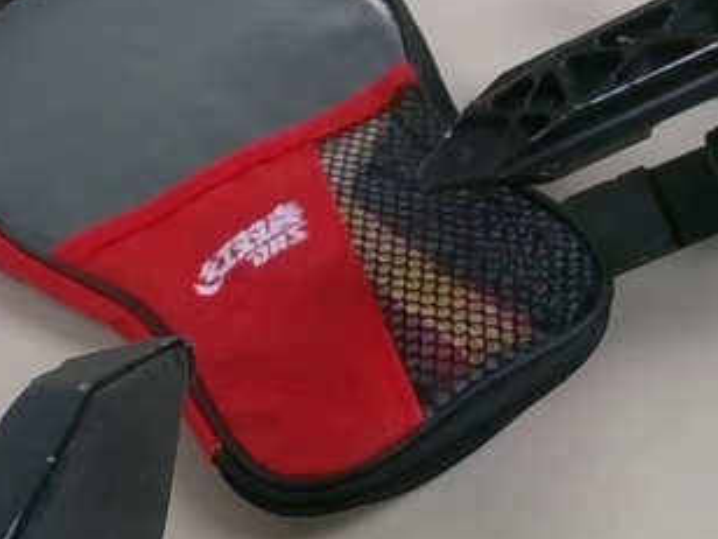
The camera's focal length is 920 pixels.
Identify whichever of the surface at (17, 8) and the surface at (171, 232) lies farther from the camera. surface at (17, 8)
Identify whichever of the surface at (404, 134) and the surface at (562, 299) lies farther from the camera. surface at (404, 134)
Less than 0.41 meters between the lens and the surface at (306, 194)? Yes
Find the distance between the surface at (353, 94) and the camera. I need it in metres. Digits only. 0.319
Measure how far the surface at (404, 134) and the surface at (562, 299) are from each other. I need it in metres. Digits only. 0.084
